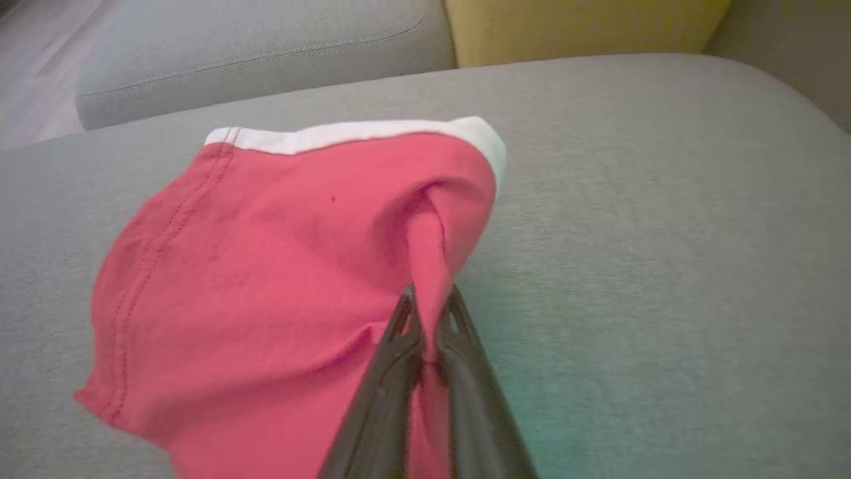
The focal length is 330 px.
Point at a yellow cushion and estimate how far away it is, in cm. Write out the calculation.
Position in the image: (506, 30)
Endpoints: (453, 33), (711, 33)
Apparent span = 711 − 453 = 258 px
True span ≈ 31.0 cm
Depth = focal length × true span / apparent span = 330 × 31.0 / 258 = 39.7 cm
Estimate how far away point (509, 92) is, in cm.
27.1
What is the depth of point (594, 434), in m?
0.144
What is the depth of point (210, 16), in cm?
44.2
